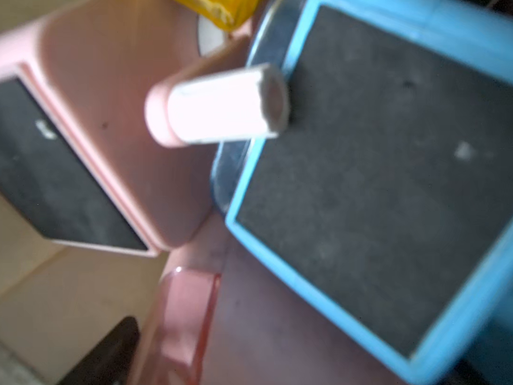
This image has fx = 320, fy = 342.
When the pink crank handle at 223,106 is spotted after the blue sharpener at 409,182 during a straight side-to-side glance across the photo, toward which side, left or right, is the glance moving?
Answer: left
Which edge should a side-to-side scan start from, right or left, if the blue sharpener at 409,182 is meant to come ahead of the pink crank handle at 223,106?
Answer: right
